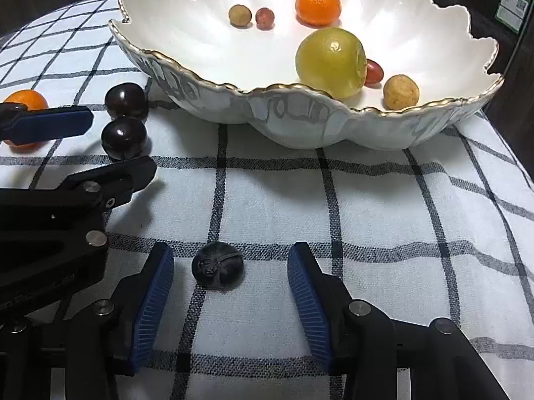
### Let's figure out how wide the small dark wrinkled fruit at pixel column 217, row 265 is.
2.2 centimetres

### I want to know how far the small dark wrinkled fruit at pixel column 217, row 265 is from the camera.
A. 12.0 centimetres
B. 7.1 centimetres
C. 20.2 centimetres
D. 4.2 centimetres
A

